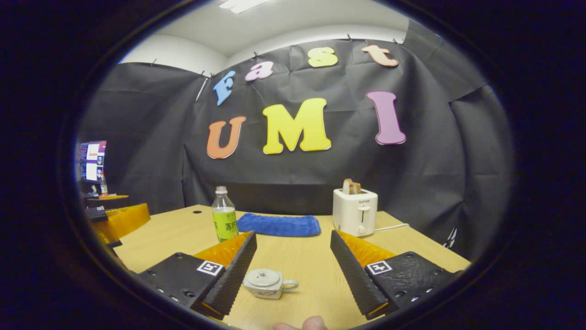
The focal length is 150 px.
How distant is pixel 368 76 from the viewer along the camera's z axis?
23.45 inches

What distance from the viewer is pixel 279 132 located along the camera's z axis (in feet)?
2.501

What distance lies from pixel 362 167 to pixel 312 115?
385 mm

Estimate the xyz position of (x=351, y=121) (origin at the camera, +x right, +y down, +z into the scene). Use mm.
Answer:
(272, -257, 629)

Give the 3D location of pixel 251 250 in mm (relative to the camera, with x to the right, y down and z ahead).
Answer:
(-42, 89, 116)

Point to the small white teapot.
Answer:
(263, 282)

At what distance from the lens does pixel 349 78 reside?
2.117 feet

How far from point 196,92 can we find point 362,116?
1.510 meters

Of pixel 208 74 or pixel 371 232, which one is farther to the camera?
pixel 208 74

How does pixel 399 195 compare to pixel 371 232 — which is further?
pixel 399 195

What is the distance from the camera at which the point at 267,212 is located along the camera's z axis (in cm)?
75.0

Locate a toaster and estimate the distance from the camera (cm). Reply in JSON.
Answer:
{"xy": [355, 212], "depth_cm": 40.7}

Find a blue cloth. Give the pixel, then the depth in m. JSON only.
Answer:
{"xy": [279, 224], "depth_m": 0.541}

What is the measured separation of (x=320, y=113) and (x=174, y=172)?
1.158 m

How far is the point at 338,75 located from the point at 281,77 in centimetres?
37.5

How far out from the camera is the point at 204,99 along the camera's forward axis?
1.014 m

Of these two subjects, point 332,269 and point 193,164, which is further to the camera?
point 193,164

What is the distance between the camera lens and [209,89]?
3.359 feet

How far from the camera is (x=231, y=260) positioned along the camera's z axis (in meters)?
0.080

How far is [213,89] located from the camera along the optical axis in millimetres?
1005
